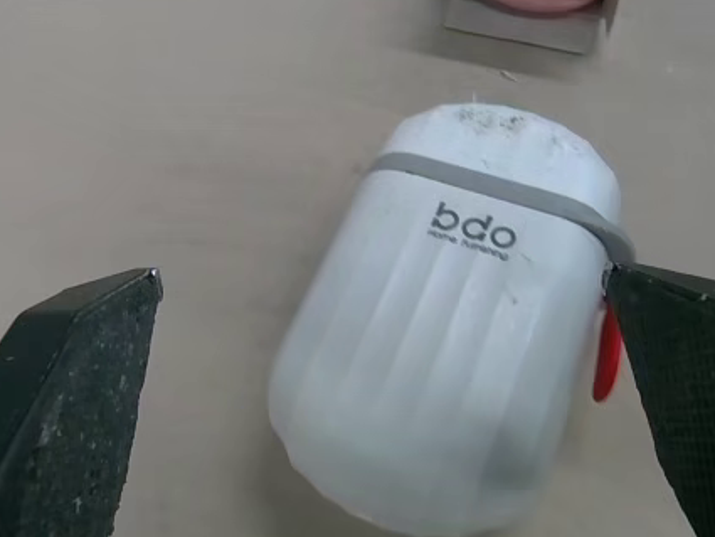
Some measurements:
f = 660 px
the point at (646, 307) depth	9.2cm
the point at (443, 394) depth	12.2cm
the point at (387, 446) depth	11.8cm
the point at (424, 202) depth	15.0cm
the point at (389, 475) depth	11.6cm
